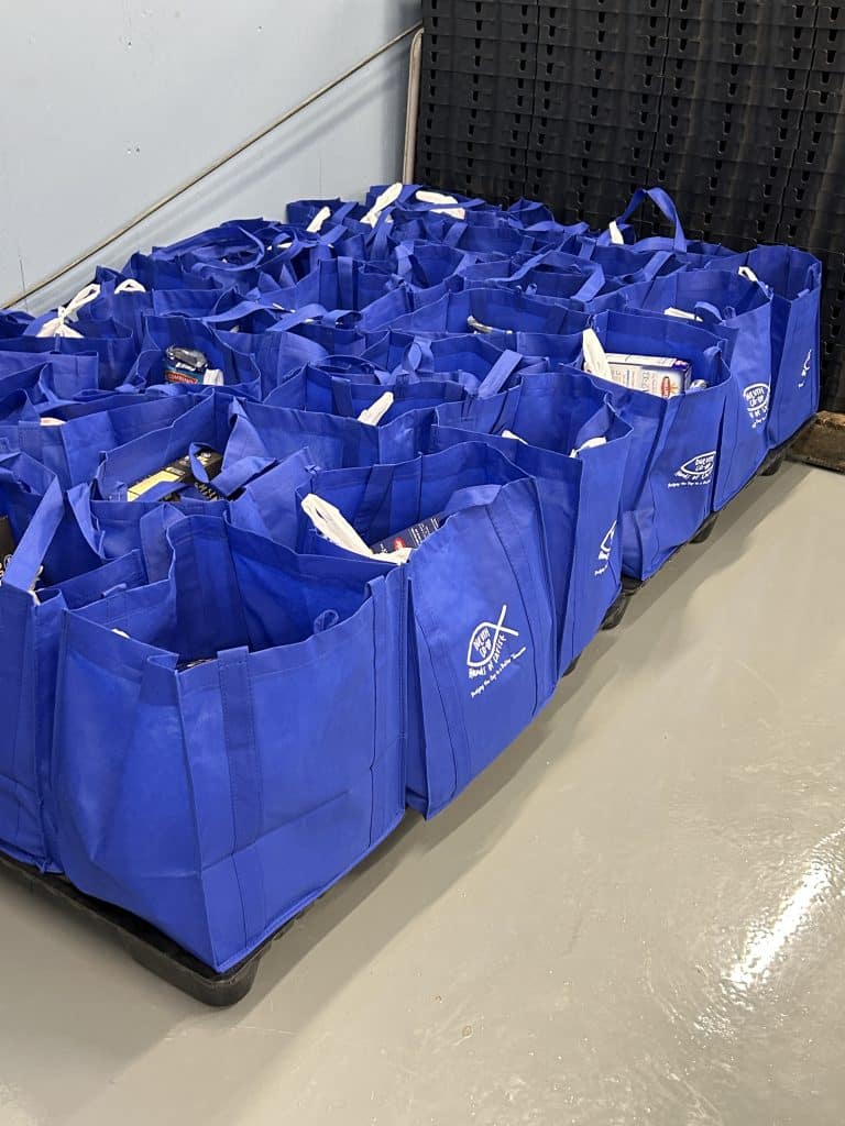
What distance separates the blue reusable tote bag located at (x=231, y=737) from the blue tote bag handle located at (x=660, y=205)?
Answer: 168 cm
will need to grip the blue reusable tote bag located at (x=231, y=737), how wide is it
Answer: 36 cm
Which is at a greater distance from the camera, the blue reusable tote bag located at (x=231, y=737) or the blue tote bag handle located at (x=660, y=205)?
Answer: the blue tote bag handle
